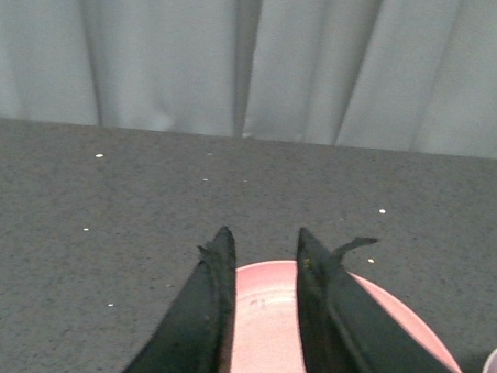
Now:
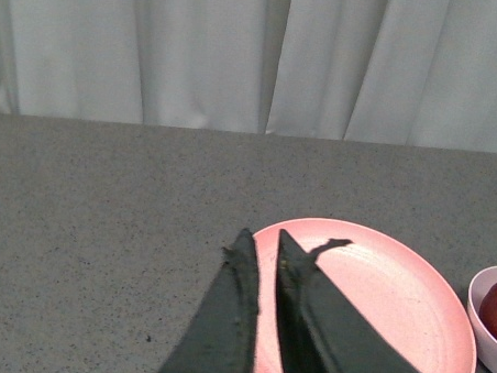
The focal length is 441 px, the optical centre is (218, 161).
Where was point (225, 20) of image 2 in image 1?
[187, 2]
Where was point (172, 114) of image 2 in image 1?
[132, 114]
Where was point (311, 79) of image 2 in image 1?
[295, 75]
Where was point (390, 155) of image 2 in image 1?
[390, 165]
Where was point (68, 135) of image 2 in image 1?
[8, 141]
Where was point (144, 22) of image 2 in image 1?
[90, 5]
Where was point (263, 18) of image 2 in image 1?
[233, 0]
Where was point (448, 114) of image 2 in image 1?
[461, 117]
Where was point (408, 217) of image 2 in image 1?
[408, 250]
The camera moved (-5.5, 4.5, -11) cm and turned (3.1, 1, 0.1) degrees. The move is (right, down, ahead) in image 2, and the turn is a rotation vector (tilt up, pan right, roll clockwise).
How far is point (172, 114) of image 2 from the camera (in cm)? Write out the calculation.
Same point in image 1: (132, 114)
Lens distortion: small
Corrected for the turn = (132, 114) rotated by (-3.1, -1, -0.1) degrees = (124, 138)
Disparity in x = 124 − 172 = -48 px
Pixels from centre = 124 − 218 = -94 px
Depth = (focal length × move right − pixels from centre × move ahead) / disparity = (441 × (-5.5) − (-94) × (-11)) / (-48) = (-2425.5 − 1034) / (-48) = -3459.5 / (-48) = 72.1 cm
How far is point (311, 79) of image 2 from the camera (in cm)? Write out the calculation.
Same point in image 1: (295, 75)
Lens distortion: small
Corrected for the turn = (295, 75) rotated by (-3.1, -1, -0.1) degrees = (286, 100)
Disparity in x = 286 − 311 = -25 px
Pixels from centre = 286 − 218 = 68 px
Depth = (focal length × move right − pixels from centre × move ahead) / disparity = (441 × (-5.5) − 68 × (-11)) / (-25) = (-2425.5 − (-748)) / (-25) = -1677.5 / (-25) = 67.1 cm
